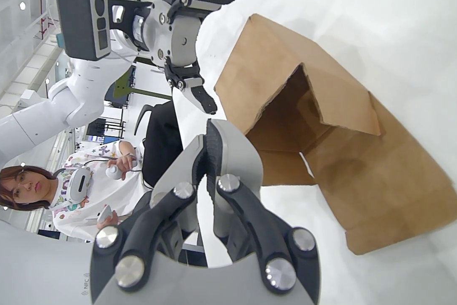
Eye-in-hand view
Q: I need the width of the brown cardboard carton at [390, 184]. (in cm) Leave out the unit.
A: 9.5
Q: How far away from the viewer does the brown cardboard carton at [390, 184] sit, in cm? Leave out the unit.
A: 13.1
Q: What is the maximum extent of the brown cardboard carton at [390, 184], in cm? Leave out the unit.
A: 19.2
